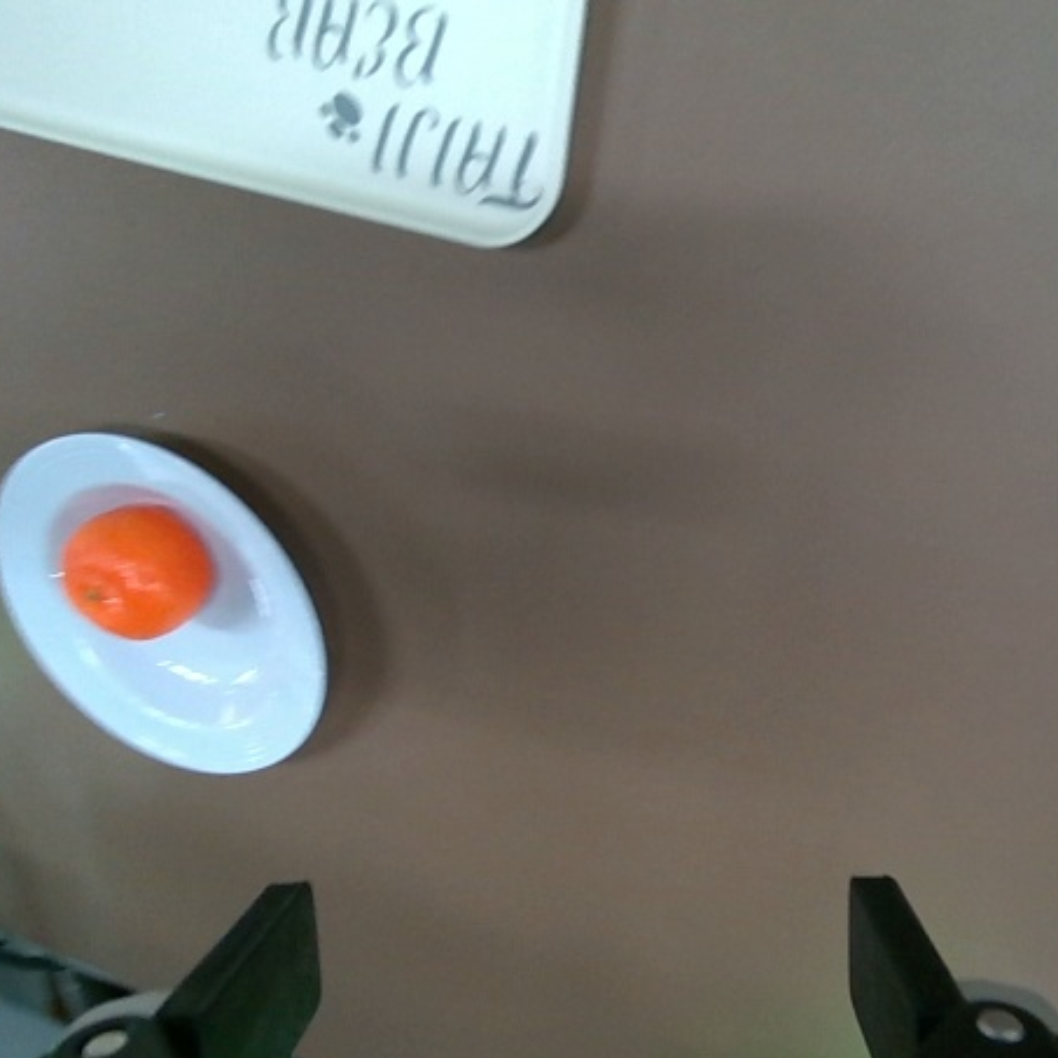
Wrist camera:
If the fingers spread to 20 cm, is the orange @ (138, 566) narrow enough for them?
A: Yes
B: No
A
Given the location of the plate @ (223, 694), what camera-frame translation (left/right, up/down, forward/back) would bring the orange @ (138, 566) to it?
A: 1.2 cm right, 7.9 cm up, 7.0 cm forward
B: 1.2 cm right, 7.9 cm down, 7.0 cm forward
B
